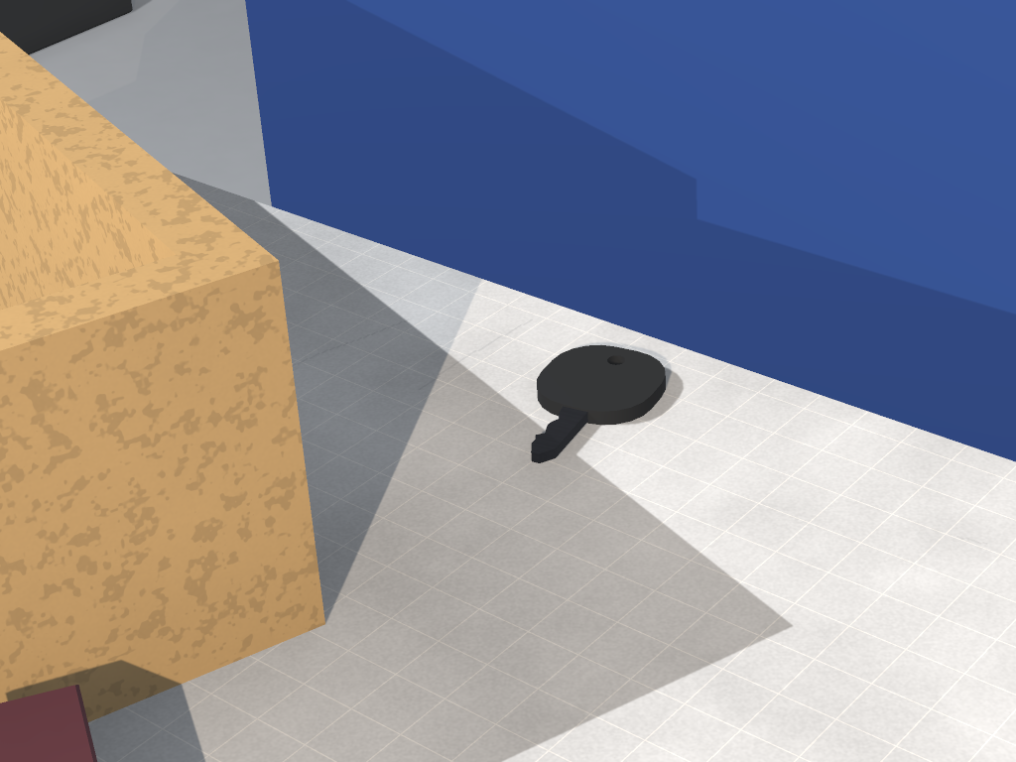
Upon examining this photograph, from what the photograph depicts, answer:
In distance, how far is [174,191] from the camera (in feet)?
1.193

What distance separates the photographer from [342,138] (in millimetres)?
1026

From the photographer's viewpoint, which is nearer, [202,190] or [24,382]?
[24,382]

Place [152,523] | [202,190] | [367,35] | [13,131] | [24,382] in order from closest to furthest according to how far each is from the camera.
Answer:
1. [24,382]
2. [152,523]
3. [13,131]
4. [202,190]
5. [367,35]

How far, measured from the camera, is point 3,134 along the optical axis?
0.411 m

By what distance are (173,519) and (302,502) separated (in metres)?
0.025

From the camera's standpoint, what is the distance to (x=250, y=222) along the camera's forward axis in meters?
0.521

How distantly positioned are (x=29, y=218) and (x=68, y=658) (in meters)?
0.105

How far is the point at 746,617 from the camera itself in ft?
1.221

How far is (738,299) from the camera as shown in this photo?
90.2cm

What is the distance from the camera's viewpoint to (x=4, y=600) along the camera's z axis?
1.108 feet

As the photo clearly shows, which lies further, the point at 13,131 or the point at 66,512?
the point at 13,131

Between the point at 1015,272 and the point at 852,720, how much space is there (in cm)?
48.7

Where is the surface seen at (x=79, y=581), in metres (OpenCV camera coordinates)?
(-0.071, 0.033, 0.344)

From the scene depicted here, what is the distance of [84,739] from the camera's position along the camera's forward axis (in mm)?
324

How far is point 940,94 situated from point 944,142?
19mm

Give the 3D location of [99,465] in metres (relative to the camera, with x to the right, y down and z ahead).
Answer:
(-0.066, 0.014, 0.337)
